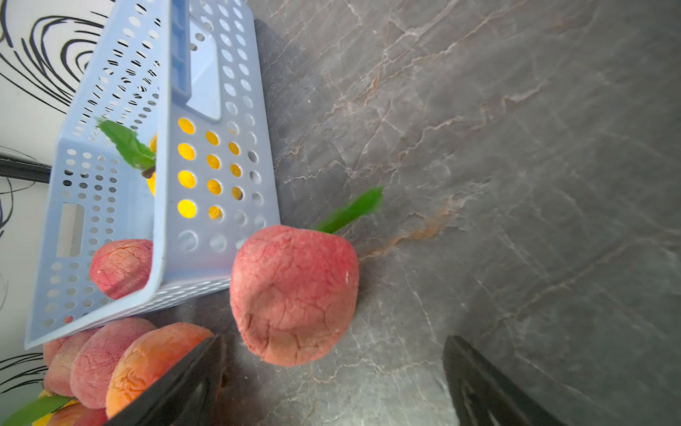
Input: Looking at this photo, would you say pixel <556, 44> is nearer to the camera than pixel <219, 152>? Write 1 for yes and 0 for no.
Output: 1
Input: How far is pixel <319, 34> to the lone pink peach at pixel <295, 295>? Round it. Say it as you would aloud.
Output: eighteen centimetres
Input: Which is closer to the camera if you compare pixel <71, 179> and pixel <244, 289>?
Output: pixel <244, 289>
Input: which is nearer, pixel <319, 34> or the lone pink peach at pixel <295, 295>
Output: the lone pink peach at pixel <295, 295>
